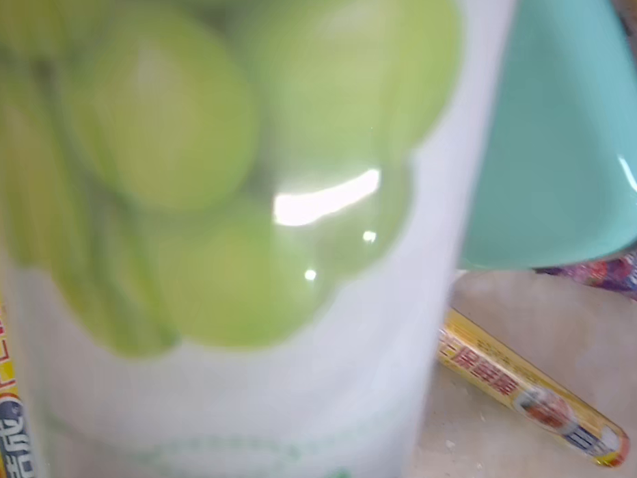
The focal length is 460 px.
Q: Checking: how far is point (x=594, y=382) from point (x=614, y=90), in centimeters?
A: roughly 36.6 cm
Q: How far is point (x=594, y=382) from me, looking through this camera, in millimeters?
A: 534 mm from the camera.
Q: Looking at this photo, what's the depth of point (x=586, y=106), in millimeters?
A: Looks like 256 mm.
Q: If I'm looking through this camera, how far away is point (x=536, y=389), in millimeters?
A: 428 mm or so.
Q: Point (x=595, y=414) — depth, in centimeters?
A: Roughly 46.7 cm.
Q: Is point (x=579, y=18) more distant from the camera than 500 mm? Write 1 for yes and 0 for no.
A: 0
